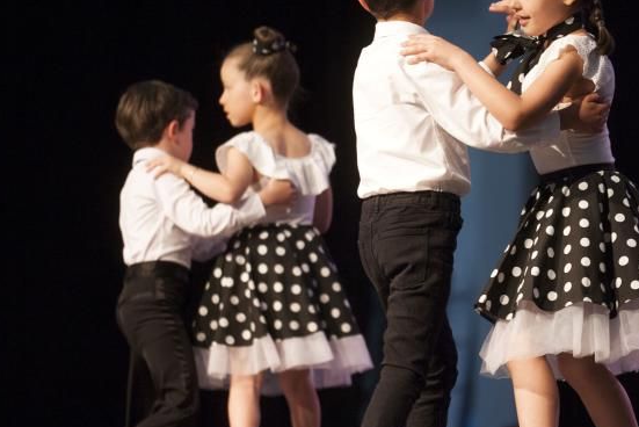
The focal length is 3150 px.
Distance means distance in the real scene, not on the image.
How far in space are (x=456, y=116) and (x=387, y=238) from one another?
0.26 m

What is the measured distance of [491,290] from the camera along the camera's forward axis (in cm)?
614

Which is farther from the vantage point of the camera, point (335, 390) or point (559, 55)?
point (335, 390)

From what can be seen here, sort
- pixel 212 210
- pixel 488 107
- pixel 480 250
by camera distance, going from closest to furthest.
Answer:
pixel 488 107 → pixel 212 210 → pixel 480 250

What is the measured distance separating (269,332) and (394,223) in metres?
2.18

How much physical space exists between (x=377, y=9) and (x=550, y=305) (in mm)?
739

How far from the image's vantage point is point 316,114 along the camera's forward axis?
499 inches

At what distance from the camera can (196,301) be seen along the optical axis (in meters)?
13.0

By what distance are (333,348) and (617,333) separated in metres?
2.43

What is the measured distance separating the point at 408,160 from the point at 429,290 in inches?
11.4

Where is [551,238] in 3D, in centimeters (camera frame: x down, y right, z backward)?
(5, 44, -602)

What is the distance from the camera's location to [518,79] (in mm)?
6237

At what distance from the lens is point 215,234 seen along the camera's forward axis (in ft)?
26.2

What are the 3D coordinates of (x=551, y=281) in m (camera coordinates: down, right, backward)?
(0.13, 0.44, -5.99)

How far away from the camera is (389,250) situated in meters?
5.90

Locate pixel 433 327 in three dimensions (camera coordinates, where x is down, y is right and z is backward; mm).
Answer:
(212, 210, -5840)

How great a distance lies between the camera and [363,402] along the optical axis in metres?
12.5

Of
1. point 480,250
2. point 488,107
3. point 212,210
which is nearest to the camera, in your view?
point 488,107

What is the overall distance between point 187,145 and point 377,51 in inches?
99.6

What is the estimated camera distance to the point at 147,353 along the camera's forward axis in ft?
25.8

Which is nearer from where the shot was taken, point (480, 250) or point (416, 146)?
point (416, 146)

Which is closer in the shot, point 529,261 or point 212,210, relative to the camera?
point 529,261

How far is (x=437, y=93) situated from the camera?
5914mm
